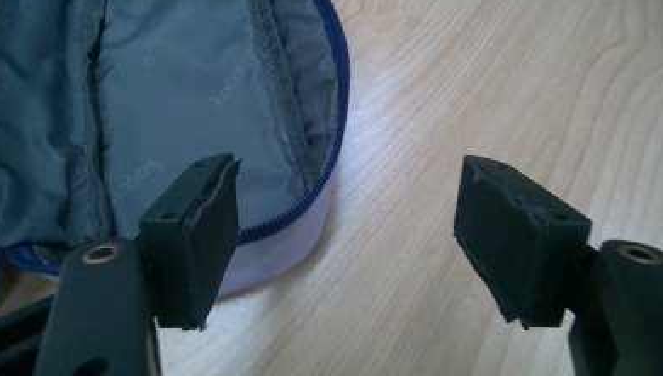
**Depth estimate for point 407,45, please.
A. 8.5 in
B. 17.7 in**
A. 8.5 in

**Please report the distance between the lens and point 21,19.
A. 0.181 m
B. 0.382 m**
A. 0.181 m

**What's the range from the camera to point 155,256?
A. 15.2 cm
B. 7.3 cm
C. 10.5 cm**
B. 7.3 cm

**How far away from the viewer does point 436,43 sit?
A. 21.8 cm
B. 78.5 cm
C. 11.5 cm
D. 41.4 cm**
A. 21.8 cm

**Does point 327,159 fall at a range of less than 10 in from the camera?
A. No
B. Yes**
B. Yes

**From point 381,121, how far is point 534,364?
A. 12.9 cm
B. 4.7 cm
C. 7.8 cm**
A. 12.9 cm

